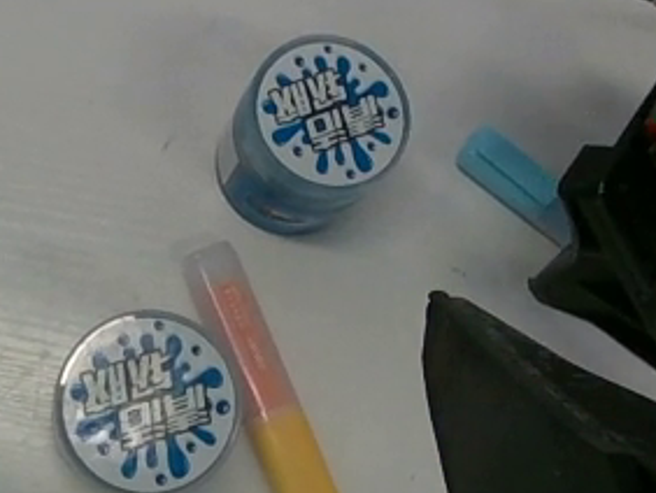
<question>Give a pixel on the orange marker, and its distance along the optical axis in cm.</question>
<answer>x=261, y=380, 36.8 centimeters</answer>
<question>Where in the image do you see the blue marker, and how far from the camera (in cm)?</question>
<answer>x=510, y=173, 41.2 centimeters</answer>
